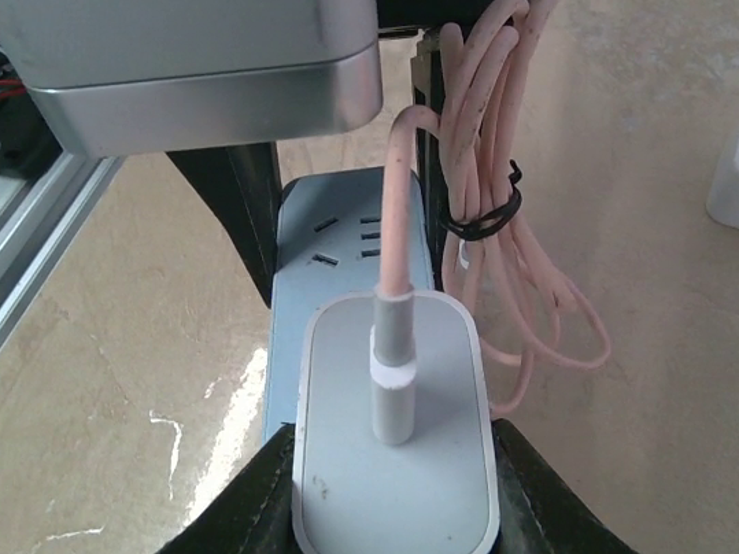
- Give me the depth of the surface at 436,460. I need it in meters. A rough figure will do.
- About 0.08 m
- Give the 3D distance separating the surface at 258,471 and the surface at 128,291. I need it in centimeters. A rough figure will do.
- About 22 cm
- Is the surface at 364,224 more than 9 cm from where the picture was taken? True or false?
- True
